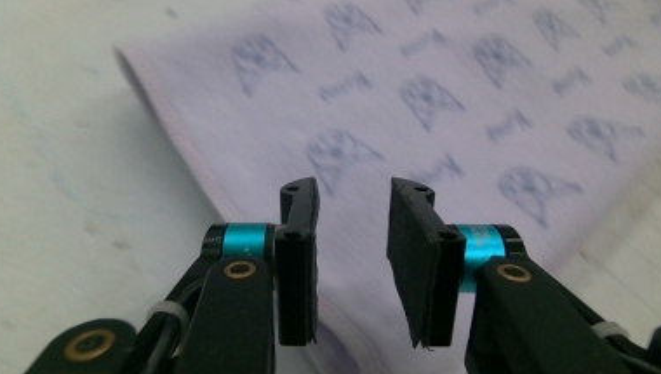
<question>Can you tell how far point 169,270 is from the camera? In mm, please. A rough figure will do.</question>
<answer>135</answer>
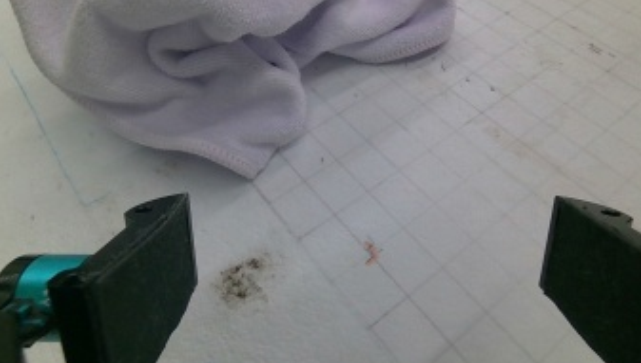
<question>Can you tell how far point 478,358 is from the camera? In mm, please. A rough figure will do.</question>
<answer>148</answer>
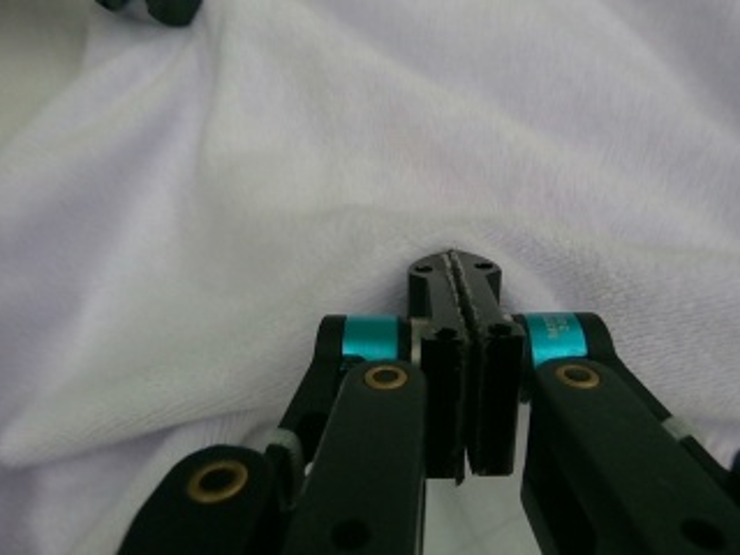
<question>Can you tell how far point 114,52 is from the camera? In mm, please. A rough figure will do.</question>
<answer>201</answer>
